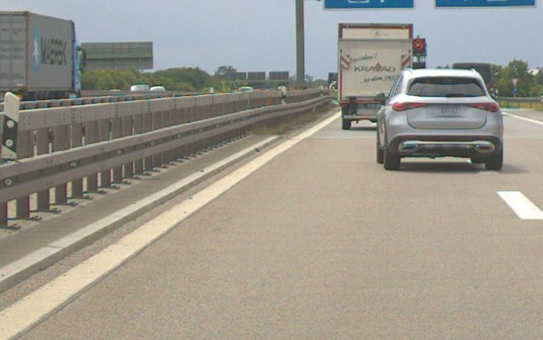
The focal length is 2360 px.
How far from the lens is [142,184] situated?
2851cm

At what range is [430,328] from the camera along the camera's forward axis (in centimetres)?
1373

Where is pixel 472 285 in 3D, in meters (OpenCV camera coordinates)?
(1.39, 0.80, 16.37)

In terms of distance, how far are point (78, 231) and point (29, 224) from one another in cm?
97

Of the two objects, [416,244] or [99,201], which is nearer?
[416,244]

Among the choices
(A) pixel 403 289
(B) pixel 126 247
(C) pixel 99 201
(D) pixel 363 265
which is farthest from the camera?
(C) pixel 99 201

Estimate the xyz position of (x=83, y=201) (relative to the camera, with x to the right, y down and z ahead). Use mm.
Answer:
(-1985, 330, 25268)

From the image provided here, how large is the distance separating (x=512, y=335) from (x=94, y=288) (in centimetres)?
374

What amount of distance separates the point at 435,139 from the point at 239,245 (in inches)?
649

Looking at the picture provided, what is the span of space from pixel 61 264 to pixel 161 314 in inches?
136

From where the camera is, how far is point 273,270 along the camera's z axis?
17.6m

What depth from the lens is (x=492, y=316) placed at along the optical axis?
1441 centimetres

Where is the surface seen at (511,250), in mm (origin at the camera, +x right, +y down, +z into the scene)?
(1986, 665, 19526)

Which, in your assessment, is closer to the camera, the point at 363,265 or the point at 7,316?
the point at 7,316

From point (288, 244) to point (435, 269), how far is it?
2624mm

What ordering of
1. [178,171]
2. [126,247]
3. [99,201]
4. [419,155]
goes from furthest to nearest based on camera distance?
[419,155]
[178,171]
[99,201]
[126,247]

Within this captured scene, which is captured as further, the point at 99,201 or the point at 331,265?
the point at 99,201

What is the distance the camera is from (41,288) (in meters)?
16.3

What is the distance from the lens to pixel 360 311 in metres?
14.7

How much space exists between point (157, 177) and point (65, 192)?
608 centimetres

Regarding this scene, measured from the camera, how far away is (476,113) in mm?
36097

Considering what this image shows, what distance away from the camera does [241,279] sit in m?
16.9

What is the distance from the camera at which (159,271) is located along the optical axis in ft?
57.3
